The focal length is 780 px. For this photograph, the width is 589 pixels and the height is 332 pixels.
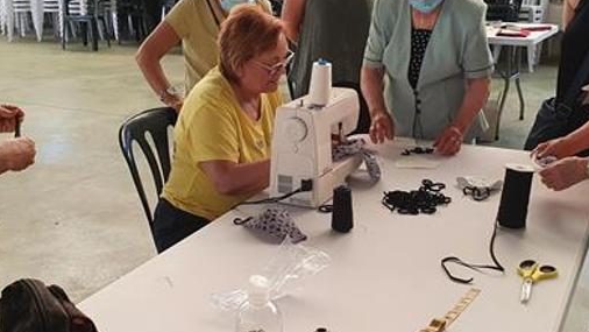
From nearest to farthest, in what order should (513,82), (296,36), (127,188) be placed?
(296,36) → (127,188) → (513,82)

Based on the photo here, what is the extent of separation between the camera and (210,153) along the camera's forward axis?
2004 millimetres

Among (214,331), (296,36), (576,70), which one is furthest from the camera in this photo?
(296,36)

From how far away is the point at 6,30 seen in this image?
10.6 m

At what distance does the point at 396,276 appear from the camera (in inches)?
64.5

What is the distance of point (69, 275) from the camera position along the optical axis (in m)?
3.52

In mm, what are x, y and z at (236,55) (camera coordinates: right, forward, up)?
(-152, 2063, 291)

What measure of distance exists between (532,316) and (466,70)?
1.29 meters

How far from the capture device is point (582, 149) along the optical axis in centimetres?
236

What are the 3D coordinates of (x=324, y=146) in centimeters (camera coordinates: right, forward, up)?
(8, 204, 5)

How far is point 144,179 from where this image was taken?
15.8 feet

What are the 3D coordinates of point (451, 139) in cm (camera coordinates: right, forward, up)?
(51, 253, 9)

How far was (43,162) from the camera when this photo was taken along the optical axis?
5.15 meters

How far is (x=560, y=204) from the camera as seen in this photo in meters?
2.08

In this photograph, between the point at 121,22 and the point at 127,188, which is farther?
the point at 121,22

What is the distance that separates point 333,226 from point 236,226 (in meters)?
0.24

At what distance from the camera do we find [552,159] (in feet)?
7.57

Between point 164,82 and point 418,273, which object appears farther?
point 164,82

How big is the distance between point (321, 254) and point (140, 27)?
29.5 feet

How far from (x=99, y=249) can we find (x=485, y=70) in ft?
6.95

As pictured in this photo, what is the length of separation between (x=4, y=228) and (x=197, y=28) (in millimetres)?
1851

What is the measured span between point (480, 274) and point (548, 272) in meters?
0.14
